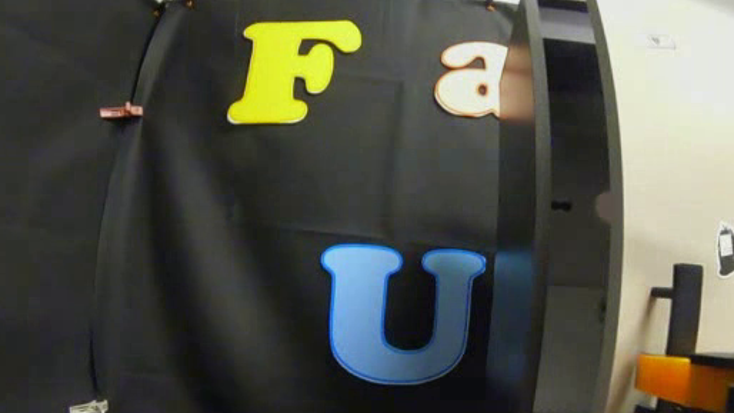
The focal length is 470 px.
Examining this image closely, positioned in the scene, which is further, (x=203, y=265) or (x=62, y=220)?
(x=203, y=265)

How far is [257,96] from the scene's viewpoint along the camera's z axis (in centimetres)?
98.0

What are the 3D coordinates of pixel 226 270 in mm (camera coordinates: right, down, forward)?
(-290, 144, 900)

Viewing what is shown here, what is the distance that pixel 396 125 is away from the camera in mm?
962

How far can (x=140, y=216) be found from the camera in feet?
2.982

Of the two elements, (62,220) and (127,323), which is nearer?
(62,220)

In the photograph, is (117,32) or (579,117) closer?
(579,117)

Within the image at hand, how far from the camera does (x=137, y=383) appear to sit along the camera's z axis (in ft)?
2.743

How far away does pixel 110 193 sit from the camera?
89.2 cm

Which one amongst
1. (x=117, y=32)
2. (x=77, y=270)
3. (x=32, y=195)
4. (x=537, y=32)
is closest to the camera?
(x=537, y=32)

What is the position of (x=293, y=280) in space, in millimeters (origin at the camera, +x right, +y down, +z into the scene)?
(-148, 167, 895)

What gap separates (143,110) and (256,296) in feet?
1.812

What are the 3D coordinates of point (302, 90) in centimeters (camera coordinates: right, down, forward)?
(-14.2, -29.5, 98.3)

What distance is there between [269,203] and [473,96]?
518 mm

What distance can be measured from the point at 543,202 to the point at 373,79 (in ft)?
2.197

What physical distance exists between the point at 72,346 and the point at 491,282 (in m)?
0.861

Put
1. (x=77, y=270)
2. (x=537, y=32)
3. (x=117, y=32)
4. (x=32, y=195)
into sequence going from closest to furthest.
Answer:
(x=537, y=32) < (x=32, y=195) < (x=77, y=270) < (x=117, y=32)

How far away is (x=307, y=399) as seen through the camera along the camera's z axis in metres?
0.841

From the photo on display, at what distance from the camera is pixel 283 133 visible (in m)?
0.960

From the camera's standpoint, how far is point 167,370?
85.5cm

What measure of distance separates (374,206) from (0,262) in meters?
0.721

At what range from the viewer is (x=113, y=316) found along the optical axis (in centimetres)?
84.1

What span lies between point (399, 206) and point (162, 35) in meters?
0.773
